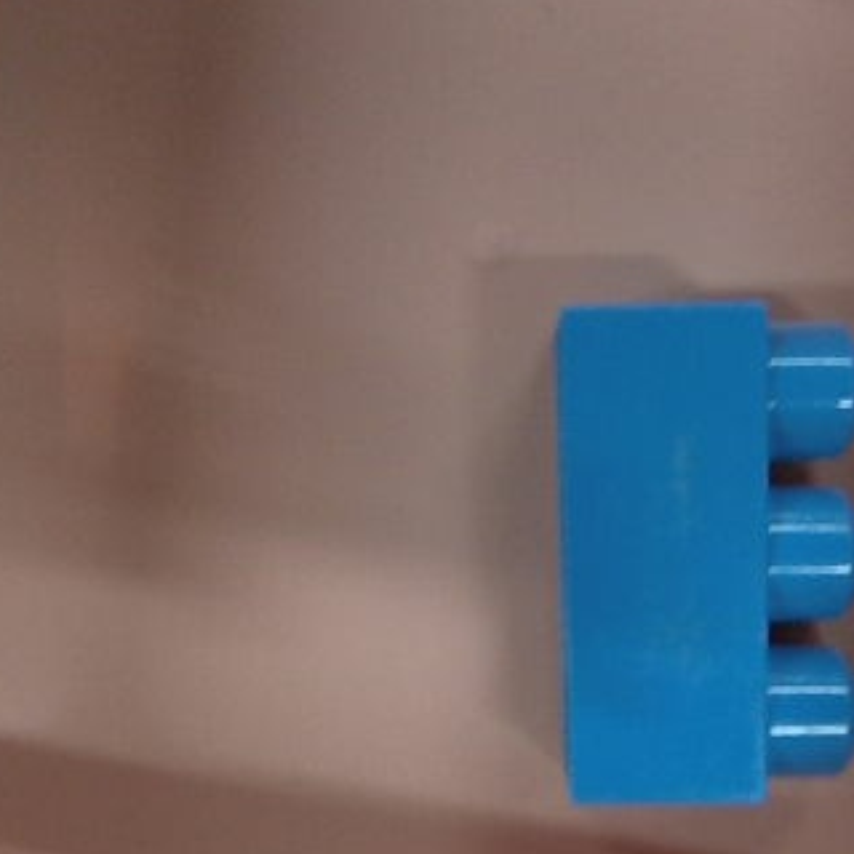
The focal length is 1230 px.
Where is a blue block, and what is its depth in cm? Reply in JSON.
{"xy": [687, 559], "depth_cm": 23.8}
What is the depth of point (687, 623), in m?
0.240
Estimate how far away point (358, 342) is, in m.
0.282
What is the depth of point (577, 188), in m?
0.276
